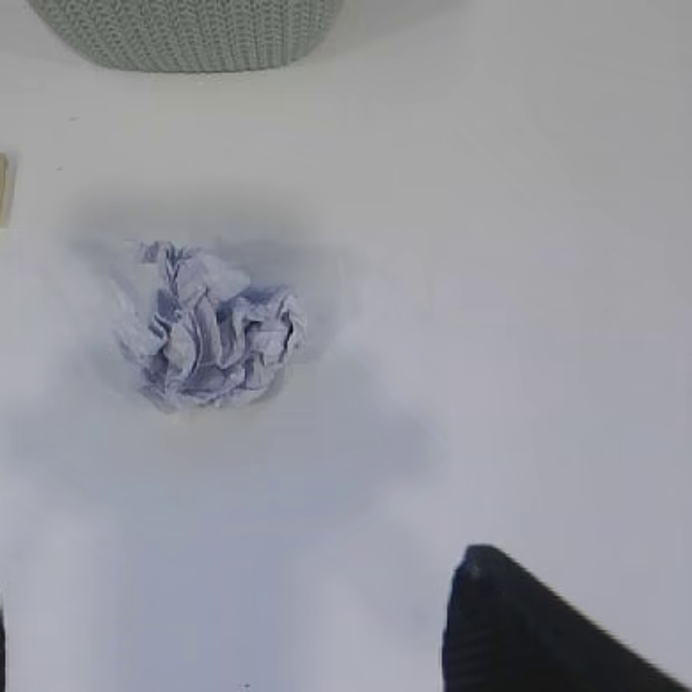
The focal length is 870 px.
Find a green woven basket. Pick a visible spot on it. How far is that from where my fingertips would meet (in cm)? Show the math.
Where the fingertips would meet: at (216, 574), depth ≈ 12.1 cm
Green woven basket: at (188, 36), depth ≈ 35.2 cm
Forward = object depth − fingertip depth = 35.2 − 12.1 = 23.1 cm
Right of the fingertips ≈ -1.3 cm
Down from the fingertips ≈ -16.9 cm
Total distance = √(forward² + right² + down²) = √(23.1² + (-1.3)² + (-16.9)²) = 28.7 cm
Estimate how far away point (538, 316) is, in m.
0.35
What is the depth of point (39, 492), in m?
0.35
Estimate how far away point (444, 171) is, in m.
0.37
